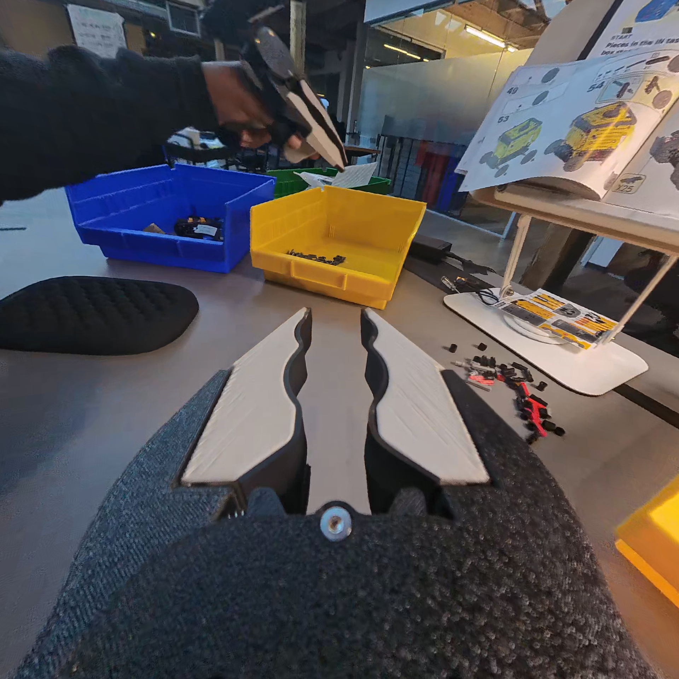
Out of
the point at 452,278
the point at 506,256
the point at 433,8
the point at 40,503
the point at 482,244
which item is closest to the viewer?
the point at 40,503

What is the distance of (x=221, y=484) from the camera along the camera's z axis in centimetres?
6.2

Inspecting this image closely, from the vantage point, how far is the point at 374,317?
0.125 m

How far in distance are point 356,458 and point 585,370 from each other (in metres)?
0.303

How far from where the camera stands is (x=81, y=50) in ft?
0.894

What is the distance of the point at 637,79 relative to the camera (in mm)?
253

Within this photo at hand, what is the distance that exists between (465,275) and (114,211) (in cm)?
60.6

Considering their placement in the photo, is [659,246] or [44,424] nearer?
[44,424]

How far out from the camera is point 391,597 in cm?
4.3

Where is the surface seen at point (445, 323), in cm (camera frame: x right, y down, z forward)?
(14.6, -2.2, 39.2)

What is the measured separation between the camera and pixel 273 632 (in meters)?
0.040

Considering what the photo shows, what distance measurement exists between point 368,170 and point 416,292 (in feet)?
1.192

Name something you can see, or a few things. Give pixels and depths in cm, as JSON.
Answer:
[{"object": "open instruction booklet", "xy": [551, 132], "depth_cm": 29.5}, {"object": "grey tabletop", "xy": [235, 323], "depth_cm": 33.6}, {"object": "yellow bin", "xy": [319, 283], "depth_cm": 38.4}]

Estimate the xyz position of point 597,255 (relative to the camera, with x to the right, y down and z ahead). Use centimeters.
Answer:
(271.6, -88.1, 299.9)

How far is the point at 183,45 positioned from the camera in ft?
16.101

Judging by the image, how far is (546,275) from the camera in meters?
2.192

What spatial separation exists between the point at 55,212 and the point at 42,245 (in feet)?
0.632

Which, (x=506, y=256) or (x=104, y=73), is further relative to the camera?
(x=506, y=256)
